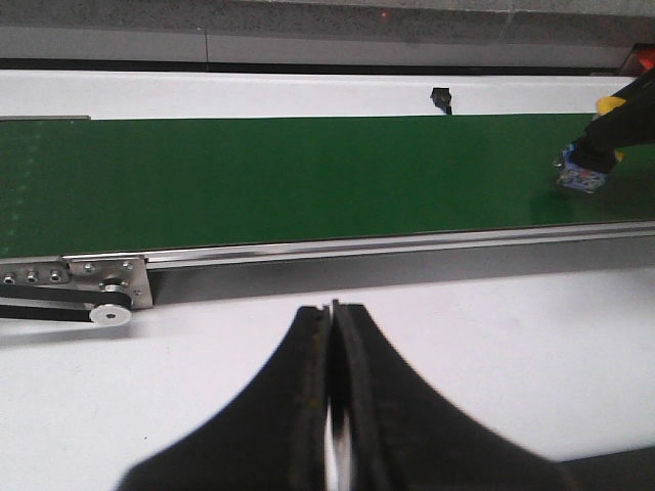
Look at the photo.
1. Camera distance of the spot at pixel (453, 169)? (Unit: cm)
45.2
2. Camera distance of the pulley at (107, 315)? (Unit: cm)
36.1
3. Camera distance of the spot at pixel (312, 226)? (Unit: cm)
38.9
